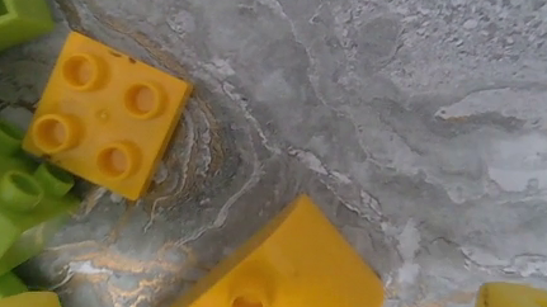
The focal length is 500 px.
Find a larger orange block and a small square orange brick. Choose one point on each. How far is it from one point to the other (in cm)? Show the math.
Larger orange block: pixel (291, 303), depth: about 11.0 cm
Small square orange brick: pixel (111, 109), depth: about 11.9 cm
Difference across the image: about 6.1 cm
Depth difference = 11.9 - 11.0 = 0.9 cm
Straight-line distance = sqrt(difference across the image^2 + depth difference^2) = sqrt(6.1^2 + 0.9^2) = 6.2 cm
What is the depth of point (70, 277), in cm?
13.1
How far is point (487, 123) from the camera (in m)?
0.13
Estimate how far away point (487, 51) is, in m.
0.12
